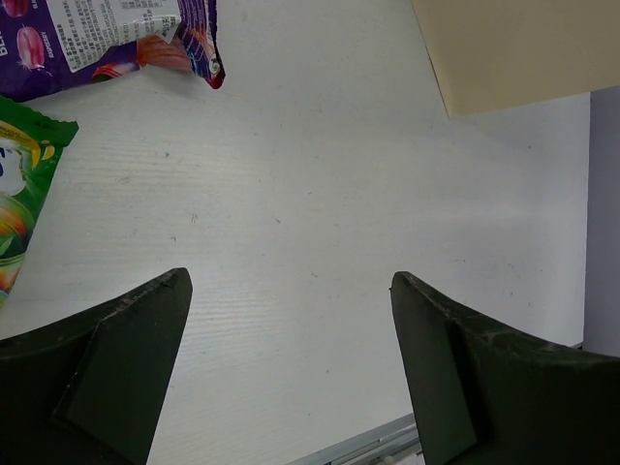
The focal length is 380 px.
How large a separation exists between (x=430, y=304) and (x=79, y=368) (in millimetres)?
86

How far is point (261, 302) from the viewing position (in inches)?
11.52

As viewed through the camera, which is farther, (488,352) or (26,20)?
(26,20)

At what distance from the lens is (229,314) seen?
27.9 cm

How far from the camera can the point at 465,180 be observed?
42.9 cm

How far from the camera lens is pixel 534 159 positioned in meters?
0.513

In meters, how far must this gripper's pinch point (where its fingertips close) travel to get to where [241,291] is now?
0.142

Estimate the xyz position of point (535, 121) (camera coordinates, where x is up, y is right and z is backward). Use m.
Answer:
(0.156, 0.316, -0.511)

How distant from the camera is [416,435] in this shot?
407mm

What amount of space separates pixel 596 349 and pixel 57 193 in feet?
2.675

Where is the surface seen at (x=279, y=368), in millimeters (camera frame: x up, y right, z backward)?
(-106, -19, -304)

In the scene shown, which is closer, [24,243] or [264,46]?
[24,243]

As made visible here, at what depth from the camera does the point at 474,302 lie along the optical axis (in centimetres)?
44.8

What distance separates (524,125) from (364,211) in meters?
0.304

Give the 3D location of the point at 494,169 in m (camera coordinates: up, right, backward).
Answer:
(0.082, 0.234, -0.460)

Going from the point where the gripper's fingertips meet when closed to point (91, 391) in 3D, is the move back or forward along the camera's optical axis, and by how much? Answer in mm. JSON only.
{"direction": "back", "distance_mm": 68}

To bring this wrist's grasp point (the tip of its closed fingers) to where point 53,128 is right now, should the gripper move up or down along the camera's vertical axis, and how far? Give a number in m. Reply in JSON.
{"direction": "up", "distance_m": 0.073}

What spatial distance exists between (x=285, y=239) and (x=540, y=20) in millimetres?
265

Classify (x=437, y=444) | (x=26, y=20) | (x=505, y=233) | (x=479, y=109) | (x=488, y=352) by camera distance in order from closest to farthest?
(x=488, y=352) < (x=437, y=444) < (x=26, y=20) < (x=479, y=109) < (x=505, y=233)

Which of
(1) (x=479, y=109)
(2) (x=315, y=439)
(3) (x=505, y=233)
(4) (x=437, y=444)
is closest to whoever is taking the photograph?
(4) (x=437, y=444)

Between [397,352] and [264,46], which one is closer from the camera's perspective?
[264,46]

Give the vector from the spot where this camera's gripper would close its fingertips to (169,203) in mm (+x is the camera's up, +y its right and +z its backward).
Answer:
(38, -83, -102)

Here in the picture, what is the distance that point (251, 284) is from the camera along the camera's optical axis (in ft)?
0.944

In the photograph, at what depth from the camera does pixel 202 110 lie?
0.261 m

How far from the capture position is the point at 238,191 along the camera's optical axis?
0.914 feet

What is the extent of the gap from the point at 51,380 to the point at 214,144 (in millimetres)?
218

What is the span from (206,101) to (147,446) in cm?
21.7
